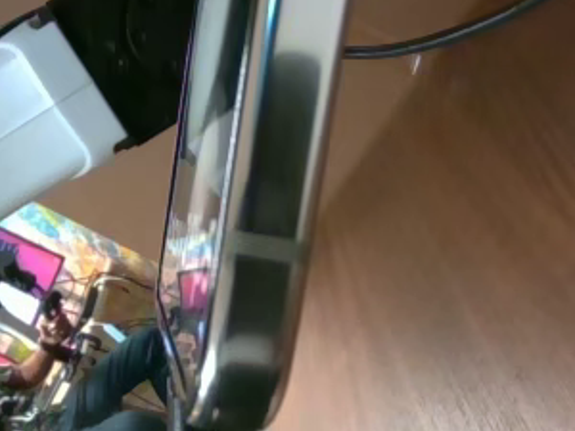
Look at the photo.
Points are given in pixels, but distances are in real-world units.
The estimated distance from the spot at pixel (81, 424) to the spot at pixel (432, 288) is 57 in.
The spot at pixel (12, 96) appears at a camera distance of 9 in.
Measured from the camera, the closer of the spot at pixel (133, 336) and the spot at pixel (395, 2) is the spot at pixel (395, 2).
Between the spot at pixel (395, 2) and the spot at pixel (68, 271), the distance is 82 in.
The camera is separated from the spot at pixel (81, 424) by 67 in.
Of the spot at pixel (432, 288) and the spot at pixel (68, 271), the camera is closer to the spot at pixel (432, 288).
The 3D distance between the spot at pixel (129, 4) and the spot at pixel (12, 96) comes to 2 in.
